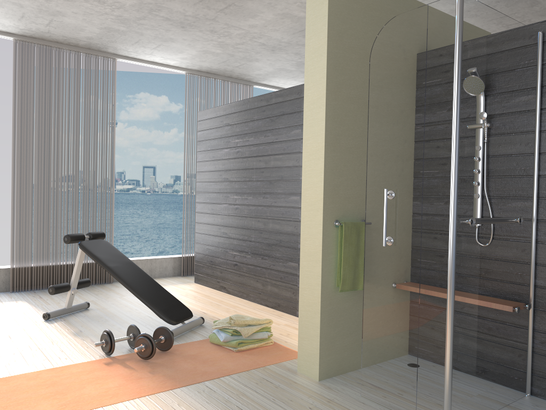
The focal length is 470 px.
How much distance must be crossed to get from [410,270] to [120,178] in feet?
111

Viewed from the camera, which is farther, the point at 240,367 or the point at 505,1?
the point at 505,1

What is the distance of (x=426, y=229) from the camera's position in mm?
2298

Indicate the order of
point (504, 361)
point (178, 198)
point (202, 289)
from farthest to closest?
point (178, 198) > point (202, 289) > point (504, 361)

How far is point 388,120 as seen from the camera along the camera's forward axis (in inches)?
97.9

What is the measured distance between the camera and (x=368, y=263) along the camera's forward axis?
8.49 ft

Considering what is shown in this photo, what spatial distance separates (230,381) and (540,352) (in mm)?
1795

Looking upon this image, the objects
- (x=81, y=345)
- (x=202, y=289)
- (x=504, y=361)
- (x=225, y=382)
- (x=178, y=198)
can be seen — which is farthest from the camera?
(x=178, y=198)

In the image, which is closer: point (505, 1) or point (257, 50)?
point (505, 1)

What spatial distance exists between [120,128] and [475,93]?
1347 inches

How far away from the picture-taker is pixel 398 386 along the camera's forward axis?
2427mm

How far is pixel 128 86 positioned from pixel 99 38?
30857mm

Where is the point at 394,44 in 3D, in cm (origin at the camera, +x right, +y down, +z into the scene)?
(63, -83, 246)

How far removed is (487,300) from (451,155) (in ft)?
2.56

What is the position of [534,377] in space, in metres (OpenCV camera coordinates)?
(1.50, 0.99, 2.71)

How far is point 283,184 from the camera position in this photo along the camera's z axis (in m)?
4.55

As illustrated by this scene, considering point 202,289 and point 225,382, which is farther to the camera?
point 202,289

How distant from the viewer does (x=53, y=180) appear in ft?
17.5

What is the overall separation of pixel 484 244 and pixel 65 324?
3317 millimetres

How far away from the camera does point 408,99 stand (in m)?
2.39

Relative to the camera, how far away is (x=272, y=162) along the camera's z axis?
4.69 meters

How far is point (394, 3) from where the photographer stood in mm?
3188

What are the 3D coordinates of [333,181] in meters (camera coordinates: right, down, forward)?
(0.37, -0.14, 2.89)
